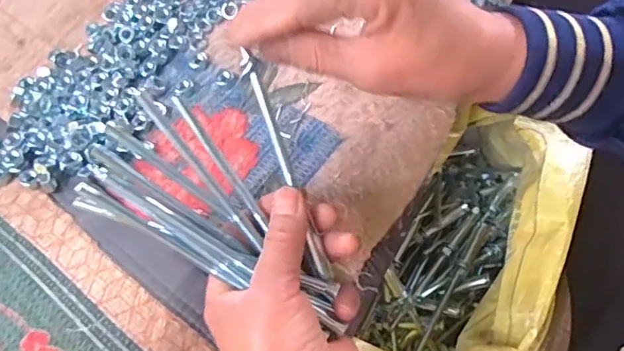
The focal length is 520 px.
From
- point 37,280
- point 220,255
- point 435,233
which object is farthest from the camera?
point 435,233

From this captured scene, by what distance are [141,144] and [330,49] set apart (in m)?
0.177

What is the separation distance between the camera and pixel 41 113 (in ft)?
1.238

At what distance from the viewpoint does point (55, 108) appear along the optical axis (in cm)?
37.8

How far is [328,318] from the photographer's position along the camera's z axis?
0.272 meters

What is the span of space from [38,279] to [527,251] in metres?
0.317

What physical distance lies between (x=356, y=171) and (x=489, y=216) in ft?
0.673

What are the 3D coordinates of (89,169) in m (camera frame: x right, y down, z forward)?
(-0.152, -0.004, 0.357)

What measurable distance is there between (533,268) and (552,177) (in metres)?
0.070

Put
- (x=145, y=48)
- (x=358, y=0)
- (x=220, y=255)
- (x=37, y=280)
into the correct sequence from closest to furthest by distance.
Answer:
(x=358, y=0), (x=220, y=255), (x=37, y=280), (x=145, y=48)

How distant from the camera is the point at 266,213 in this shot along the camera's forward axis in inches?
11.17

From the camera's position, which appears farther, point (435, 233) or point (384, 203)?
point (435, 233)

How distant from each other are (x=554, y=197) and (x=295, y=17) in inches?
9.14

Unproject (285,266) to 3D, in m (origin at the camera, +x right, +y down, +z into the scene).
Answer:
(-0.013, 0.044, 0.253)

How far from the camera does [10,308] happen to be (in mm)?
313

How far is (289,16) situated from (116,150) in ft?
0.613

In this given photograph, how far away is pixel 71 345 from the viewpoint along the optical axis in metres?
0.292

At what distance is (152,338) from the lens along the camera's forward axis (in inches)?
11.44

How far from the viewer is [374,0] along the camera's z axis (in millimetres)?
231

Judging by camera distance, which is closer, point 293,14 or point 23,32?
point 293,14

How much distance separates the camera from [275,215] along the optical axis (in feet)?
0.896

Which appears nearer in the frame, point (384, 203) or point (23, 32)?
point (384, 203)

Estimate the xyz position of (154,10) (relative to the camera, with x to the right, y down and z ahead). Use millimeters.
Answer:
(-127, -133, 419)
